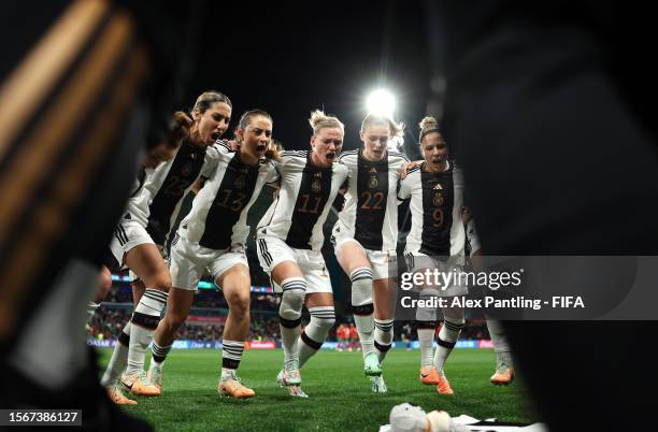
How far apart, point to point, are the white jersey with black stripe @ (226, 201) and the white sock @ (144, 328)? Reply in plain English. That's roughly 0.88 m.
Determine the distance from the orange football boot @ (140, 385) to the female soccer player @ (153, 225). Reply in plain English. Around 0.86 m, point to point.
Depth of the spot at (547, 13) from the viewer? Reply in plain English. 1.93 m or so.
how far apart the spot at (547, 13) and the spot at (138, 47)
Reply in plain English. Close to 0.91 m.
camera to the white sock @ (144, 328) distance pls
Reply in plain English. I'd estimate 4.29 m.
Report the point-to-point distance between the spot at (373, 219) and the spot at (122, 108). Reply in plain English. Just about 3.86 m.
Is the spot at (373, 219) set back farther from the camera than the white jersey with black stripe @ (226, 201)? Yes
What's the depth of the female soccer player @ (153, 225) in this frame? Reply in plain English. 4.69 m or so.
